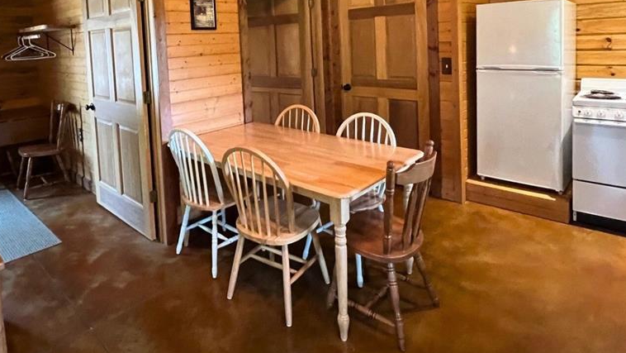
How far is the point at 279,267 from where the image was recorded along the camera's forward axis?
8.31 feet

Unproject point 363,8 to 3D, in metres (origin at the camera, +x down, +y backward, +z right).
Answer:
(-1.52, -4.38, 0.45)

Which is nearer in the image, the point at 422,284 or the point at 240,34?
the point at 422,284

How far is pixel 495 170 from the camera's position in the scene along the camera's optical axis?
4123 millimetres

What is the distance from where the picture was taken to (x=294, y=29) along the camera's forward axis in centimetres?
465

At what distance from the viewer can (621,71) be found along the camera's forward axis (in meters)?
3.89

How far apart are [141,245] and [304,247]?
1180 millimetres

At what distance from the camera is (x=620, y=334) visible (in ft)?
8.16

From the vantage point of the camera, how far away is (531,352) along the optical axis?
7.68 feet

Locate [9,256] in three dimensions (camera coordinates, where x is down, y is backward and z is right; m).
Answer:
(0.57, -3.27, -2.13)

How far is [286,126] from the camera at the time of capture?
453 cm

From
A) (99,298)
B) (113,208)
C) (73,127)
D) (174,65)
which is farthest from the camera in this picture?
(73,127)

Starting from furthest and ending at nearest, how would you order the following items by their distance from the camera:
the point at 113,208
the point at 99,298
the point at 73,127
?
the point at 73,127, the point at 113,208, the point at 99,298

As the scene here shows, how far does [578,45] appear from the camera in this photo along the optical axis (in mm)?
4027

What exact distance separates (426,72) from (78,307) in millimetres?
3157

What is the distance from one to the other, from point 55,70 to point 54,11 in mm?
635

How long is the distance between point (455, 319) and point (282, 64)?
121 inches

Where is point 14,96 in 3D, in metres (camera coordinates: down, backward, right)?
(-0.94, -5.39, -3.54)

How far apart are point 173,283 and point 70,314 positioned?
0.59 meters

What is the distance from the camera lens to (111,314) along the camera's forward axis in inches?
102

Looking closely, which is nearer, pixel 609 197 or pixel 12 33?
pixel 609 197

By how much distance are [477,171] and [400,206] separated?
75cm

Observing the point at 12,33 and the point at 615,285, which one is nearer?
the point at 615,285
